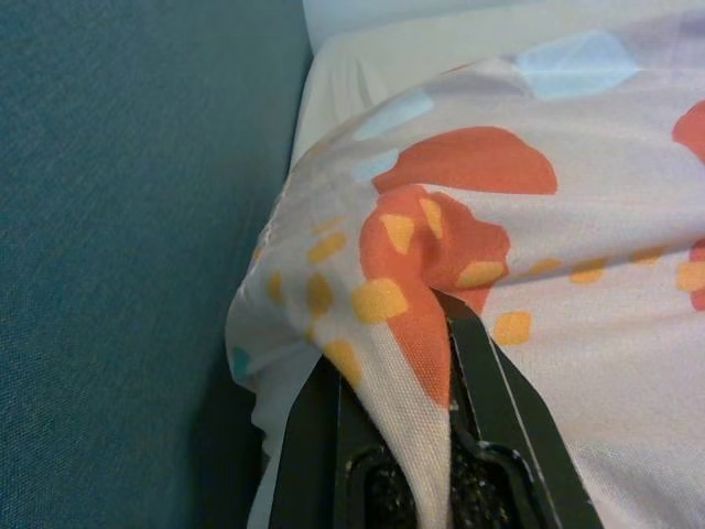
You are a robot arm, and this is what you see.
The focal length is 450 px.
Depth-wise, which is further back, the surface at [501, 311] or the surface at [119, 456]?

the surface at [119, 456]

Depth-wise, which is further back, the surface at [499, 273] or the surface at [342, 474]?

the surface at [499, 273]

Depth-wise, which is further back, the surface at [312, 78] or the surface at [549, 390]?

the surface at [312, 78]

